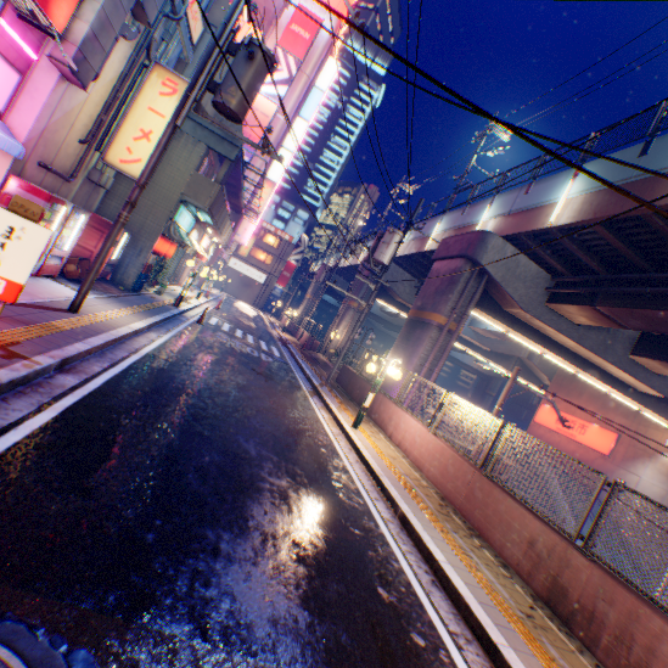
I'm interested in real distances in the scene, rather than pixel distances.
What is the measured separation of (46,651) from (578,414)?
109 feet

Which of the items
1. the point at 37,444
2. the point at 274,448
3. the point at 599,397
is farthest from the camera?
the point at 599,397

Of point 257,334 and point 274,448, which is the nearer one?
point 274,448

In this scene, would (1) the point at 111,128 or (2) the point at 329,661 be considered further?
(1) the point at 111,128

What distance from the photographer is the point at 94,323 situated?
848cm

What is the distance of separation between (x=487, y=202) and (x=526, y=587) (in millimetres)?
17368

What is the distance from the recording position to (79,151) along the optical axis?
10.3 metres

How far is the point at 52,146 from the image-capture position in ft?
30.1

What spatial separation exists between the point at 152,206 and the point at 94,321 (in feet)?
27.0

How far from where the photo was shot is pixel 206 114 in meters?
8.55

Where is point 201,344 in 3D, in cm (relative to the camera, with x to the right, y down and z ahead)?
(-454, 35, 1319)

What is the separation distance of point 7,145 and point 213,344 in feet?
26.8

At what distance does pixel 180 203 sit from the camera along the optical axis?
50.1ft

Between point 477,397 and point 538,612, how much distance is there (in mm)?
58188

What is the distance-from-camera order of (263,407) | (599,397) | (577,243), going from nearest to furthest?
(263,407) → (577,243) → (599,397)

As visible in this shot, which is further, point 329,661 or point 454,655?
point 454,655

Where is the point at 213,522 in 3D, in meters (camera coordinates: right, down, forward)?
(-1.35, 2.08, 4.39)

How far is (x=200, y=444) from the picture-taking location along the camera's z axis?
6037mm

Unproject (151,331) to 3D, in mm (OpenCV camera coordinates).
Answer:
(-5373, -94, 11313)

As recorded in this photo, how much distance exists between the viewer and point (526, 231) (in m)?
15.5

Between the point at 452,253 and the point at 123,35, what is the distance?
14.7 meters

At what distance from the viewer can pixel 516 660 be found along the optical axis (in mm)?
4514

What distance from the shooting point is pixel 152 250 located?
50.2 ft
